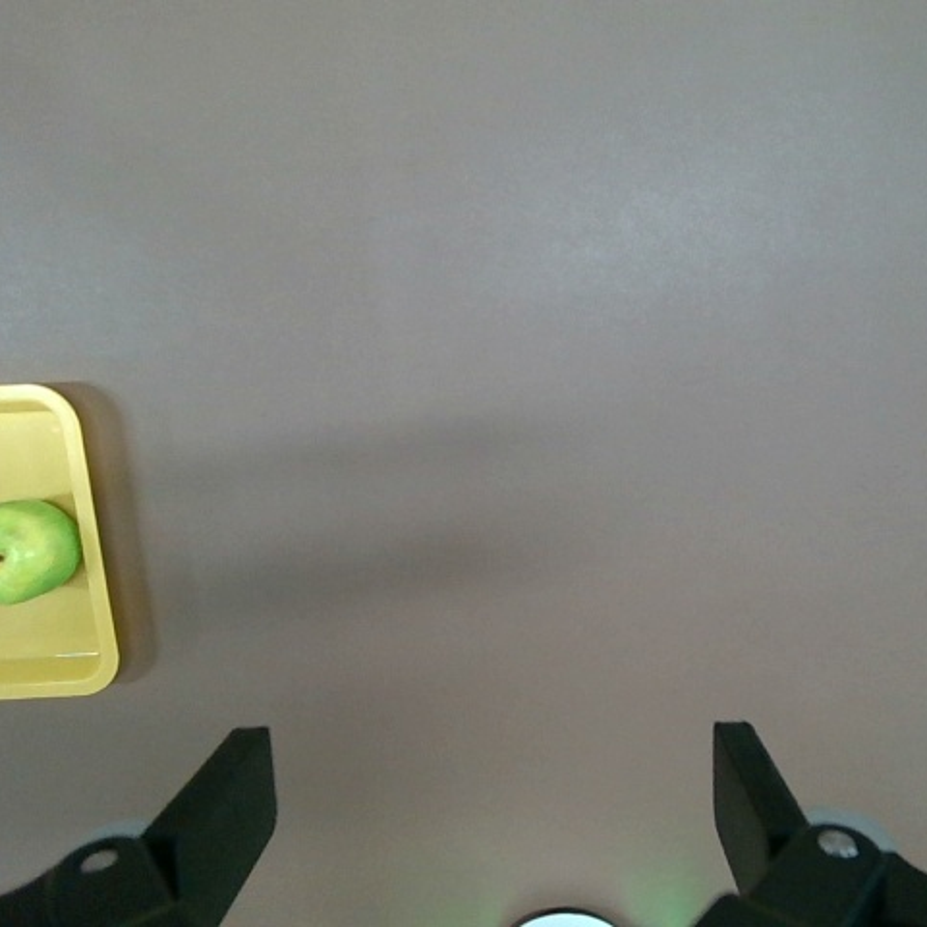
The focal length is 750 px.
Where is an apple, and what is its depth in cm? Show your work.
Pixel: (14, 551)
Edges: (0, 503), (32, 600)
Apparent size = sqrt((32 - 0)^2 + (600 - 503)^2) = 102 px
Physical size ≈ 7.9 cm
Distance = focal length * physical size / apparent size = 750 * 7.9 / 102 = 58.1 cm
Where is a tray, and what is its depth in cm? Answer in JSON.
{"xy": [29, 673], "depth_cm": 63.2}
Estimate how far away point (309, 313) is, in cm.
59.6
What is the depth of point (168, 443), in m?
0.615
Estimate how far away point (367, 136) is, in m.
0.570
